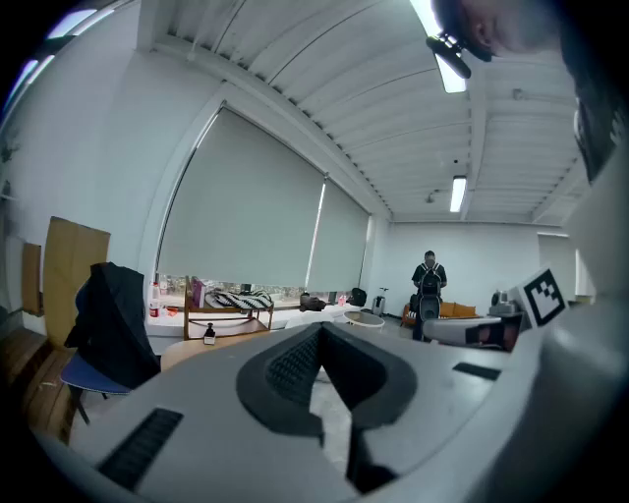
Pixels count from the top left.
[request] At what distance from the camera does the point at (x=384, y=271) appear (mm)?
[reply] 3931 millimeters
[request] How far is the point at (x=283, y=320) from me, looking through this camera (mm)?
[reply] 1611 millimeters
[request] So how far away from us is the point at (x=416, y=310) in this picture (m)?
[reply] 2.773 meters
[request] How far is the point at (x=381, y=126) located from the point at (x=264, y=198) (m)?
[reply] 1.746 meters
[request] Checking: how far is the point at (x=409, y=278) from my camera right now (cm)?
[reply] 347.6 centimeters
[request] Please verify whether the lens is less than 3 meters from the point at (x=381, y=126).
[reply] Yep
